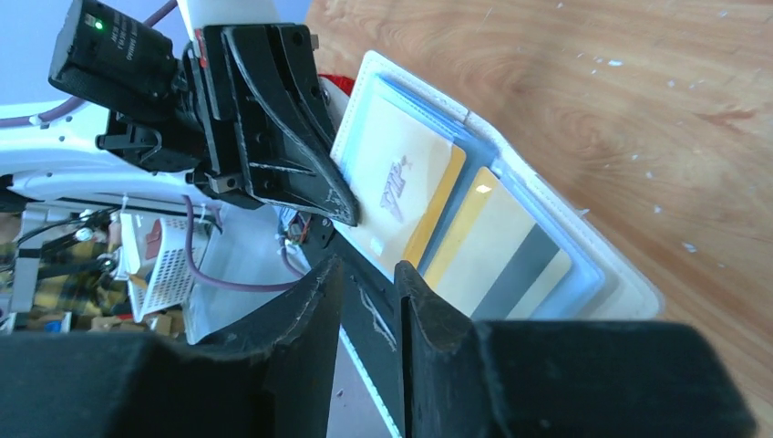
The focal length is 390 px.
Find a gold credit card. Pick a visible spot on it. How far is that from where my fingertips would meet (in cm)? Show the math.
Where the fingertips would meet: pixel (366, 264), depth: about 14.9 cm
Gold credit card: pixel (500, 264), depth: about 15.8 cm
Forward = object depth - fingertip depth = 15.8 - 14.9 = 0.9 cm
Right of the fingertips: about 5.4 cm
Down from the fingertips: about 0.1 cm
Total distance = sqrt(forward^2 + right^2 + down^2) = sqrt(0.9^2 + 5.4^2 + 0.1^2) = 5.5 cm
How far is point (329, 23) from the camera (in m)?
0.567
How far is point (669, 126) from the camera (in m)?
0.225
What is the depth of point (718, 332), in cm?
19.7
